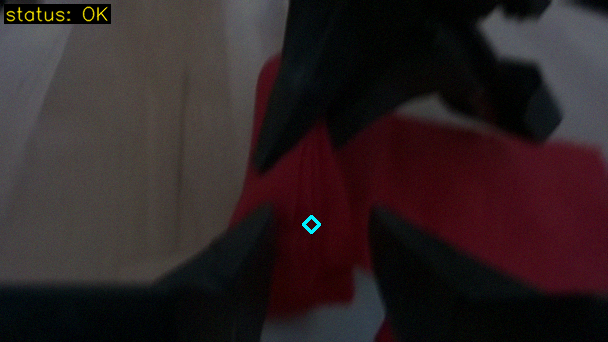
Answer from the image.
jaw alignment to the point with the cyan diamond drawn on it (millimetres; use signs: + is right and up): -4, -5
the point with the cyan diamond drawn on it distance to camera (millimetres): 113
